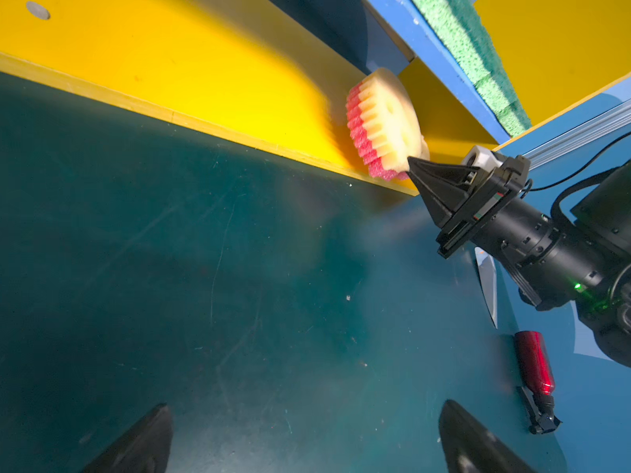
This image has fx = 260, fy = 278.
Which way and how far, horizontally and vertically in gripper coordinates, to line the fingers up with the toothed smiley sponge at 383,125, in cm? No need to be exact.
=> Move 8 cm right and 8 cm up.
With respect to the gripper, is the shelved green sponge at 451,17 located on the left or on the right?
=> Hmm, right.
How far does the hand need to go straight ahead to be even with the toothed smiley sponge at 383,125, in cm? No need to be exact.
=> Looks like 23 cm.
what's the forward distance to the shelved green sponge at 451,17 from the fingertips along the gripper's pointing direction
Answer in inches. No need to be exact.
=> Approximately 7 in.
